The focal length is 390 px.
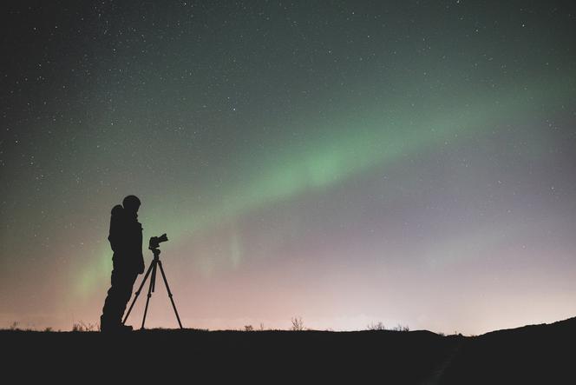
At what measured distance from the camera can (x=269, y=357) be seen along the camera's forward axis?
6664mm

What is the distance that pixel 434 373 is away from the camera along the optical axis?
23.4 ft

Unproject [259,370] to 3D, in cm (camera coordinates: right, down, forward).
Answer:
(-42, 266, 579)

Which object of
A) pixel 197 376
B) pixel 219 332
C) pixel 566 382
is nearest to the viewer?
pixel 197 376

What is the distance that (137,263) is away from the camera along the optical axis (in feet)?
24.8

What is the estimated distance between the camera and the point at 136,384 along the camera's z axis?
14.5 ft

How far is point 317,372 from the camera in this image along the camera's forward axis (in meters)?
6.22

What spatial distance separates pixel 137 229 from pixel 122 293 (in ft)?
4.03

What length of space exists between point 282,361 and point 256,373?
3.40ft

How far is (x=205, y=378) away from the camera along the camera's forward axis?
4.98 metres

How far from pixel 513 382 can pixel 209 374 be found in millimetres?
4883

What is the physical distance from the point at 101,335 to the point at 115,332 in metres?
0.42

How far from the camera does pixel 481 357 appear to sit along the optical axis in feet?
28.1

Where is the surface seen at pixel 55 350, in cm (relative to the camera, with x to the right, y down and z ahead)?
(-346, 234, 573)

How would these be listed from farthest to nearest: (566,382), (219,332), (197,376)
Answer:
1. (219,332)
2. (566,382)
3. (197,376)

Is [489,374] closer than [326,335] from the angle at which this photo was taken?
Yes

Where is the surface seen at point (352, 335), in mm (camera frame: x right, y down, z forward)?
(1725, 3821, 10305)

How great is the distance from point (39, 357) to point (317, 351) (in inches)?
188

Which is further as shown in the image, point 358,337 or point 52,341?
point 358,337

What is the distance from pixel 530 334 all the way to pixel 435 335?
273 cm

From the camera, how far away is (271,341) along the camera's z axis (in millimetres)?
8219

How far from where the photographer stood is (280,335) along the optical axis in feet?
30.2
